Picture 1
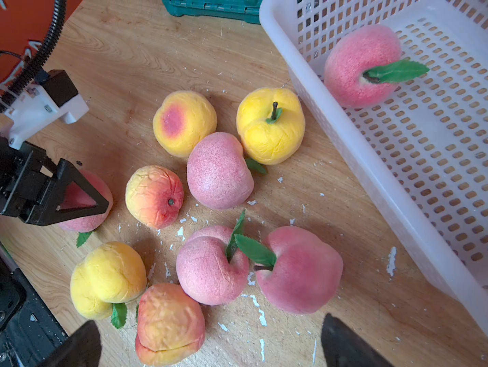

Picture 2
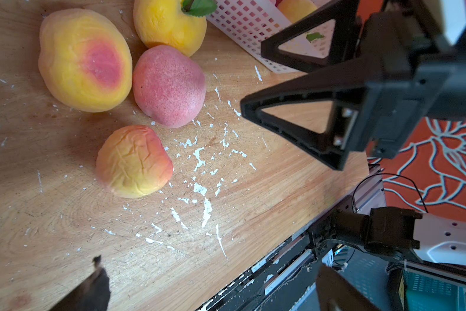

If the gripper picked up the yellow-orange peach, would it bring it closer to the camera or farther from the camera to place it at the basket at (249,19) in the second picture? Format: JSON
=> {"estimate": "farther"}
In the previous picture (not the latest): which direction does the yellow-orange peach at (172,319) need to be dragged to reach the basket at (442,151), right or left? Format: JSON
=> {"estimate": "right"}
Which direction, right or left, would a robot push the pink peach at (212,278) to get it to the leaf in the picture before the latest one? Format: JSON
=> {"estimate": "right"}
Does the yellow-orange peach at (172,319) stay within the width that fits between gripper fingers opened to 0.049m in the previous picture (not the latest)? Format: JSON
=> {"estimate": false}
